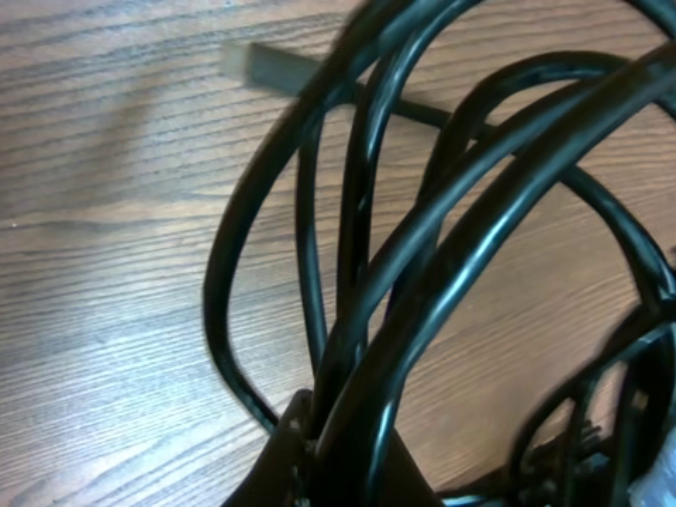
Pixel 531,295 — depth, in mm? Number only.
454
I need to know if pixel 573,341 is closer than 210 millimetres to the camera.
No.
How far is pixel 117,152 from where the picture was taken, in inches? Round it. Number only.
10
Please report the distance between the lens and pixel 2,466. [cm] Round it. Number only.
27
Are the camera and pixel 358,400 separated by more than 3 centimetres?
Yes.
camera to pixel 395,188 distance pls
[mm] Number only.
339
